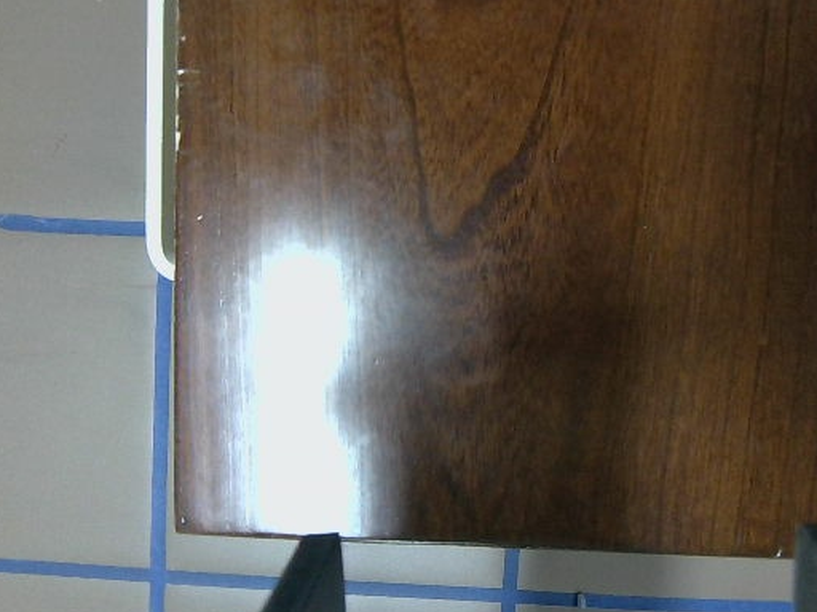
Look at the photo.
What's the spacing between the jaw tips and the white handle located at (155, 222)? Answer in a sentence.
Answer: The gap from the gripper tips to the white handle located at (155, 222) is around 254 mm.
